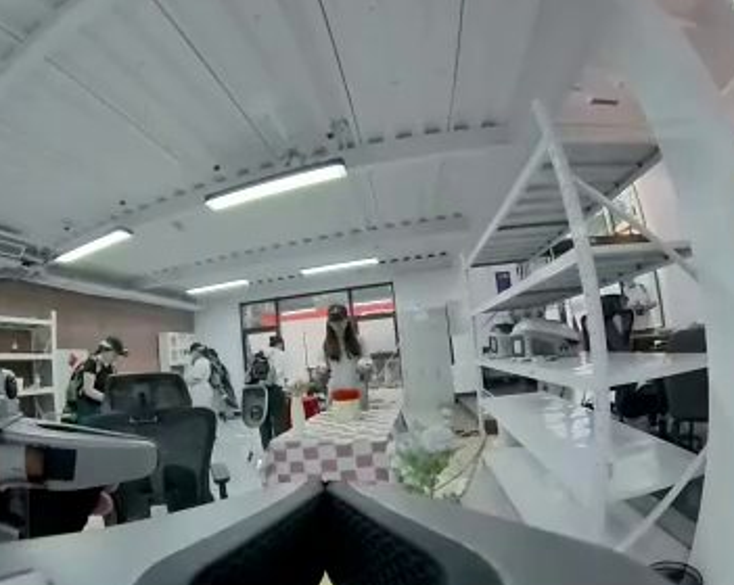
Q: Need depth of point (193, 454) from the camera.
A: 100 cm
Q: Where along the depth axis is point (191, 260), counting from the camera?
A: 448 cm
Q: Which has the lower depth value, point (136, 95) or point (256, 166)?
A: Point (136, 95)
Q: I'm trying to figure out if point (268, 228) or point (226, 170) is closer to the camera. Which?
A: Point (226, 170)
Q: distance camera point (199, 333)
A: 475 cm
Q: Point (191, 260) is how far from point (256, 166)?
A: 263 cm
